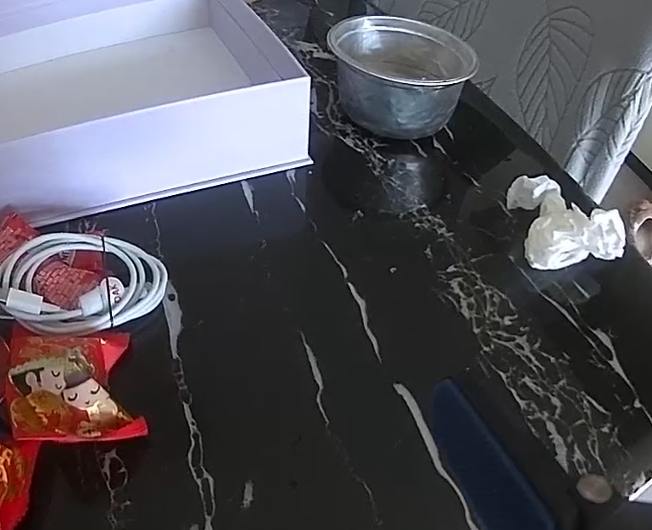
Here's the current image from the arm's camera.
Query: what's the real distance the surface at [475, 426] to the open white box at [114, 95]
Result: My estimate is 35.3 cm.
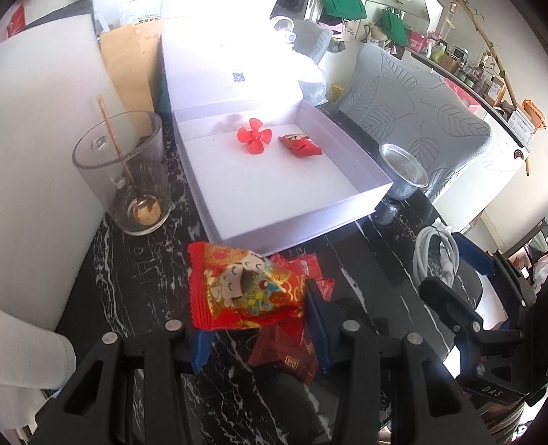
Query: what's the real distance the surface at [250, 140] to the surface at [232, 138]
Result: My estimate is 4.3 cm.
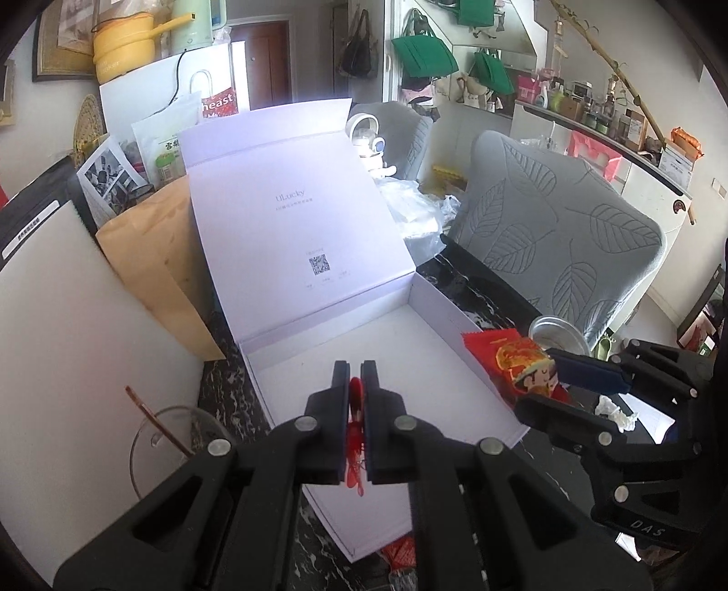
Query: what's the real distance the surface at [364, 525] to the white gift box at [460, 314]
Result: My estimate is 23.7 cm.
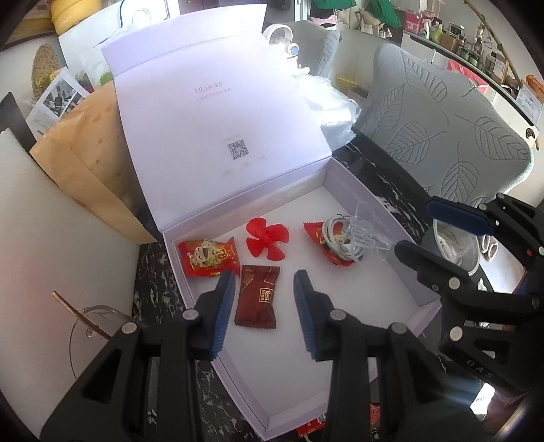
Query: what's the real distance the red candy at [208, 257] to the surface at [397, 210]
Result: My estimate is 27.2 cm.
